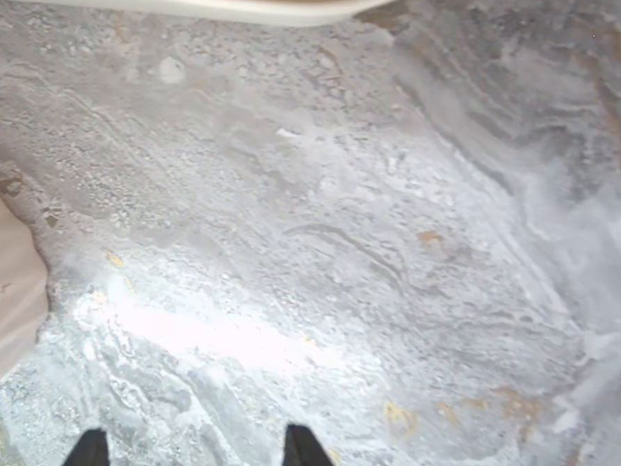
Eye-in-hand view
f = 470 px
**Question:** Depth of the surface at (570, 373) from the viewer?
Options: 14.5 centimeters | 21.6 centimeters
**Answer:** 21.6 centimeters

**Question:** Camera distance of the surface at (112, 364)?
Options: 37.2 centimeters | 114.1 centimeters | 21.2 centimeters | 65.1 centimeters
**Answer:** 21.2 centimeters

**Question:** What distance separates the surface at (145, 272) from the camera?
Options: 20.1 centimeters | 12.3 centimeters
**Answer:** 20.1 centimeters

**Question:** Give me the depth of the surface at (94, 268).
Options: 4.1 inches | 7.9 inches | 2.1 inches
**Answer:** 7.9 inches

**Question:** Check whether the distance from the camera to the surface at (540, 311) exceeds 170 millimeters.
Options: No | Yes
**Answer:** Yes

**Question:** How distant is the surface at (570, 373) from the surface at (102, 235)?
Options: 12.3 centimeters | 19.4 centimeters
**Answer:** 19.4 centimeters

